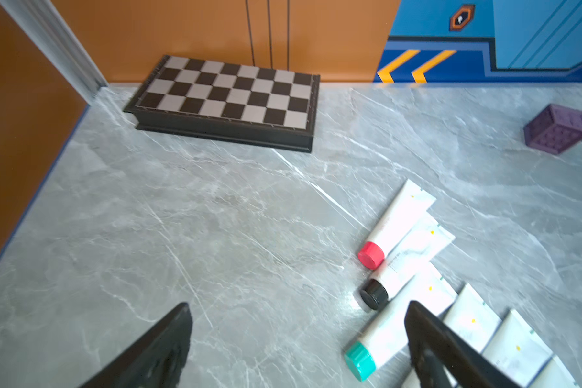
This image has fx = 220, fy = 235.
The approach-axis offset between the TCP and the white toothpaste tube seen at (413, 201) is 22.8 centimeters.
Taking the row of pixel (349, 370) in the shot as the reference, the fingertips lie above it.
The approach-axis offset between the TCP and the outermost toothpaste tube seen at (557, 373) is 6.8 centimeters.
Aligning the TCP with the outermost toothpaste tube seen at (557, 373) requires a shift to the right.
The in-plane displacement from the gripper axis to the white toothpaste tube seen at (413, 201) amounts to 17.2 centimeters right and 7.5 centimeters down.
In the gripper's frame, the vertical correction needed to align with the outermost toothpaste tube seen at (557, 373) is 19.4 centimeters down.
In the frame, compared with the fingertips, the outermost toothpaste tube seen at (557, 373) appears lower.
